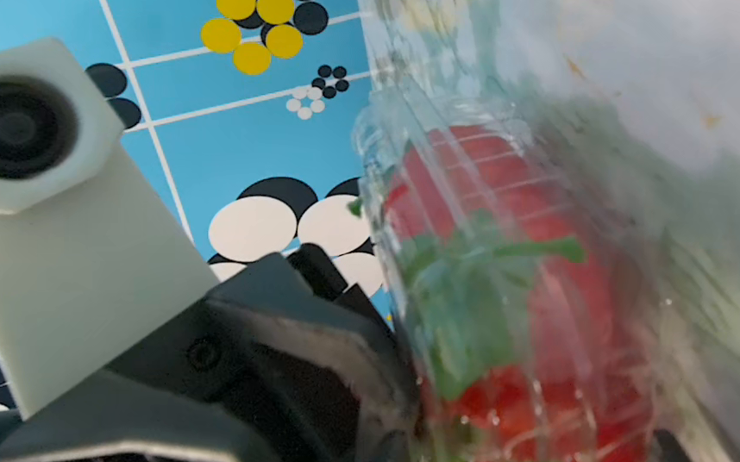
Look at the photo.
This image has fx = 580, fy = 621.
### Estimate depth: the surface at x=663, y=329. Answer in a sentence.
Seen from the camera, the surface at x=663, y=329 lies at a depth of 9.8 centimetres.

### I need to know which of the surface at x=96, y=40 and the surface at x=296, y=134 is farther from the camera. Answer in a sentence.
Between the surface at x=96, y=40 and the surface at x=296, y=134, the more distant from the lens is the surface at x=296, y=134.

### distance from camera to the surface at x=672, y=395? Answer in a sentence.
Judging by eye, the surface at x=672, y=395 is 10.1 centimetres from the camera.

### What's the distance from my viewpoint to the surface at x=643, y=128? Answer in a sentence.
The camera is separated from the surface at x=643, y=128 by 8.6 centimetres.

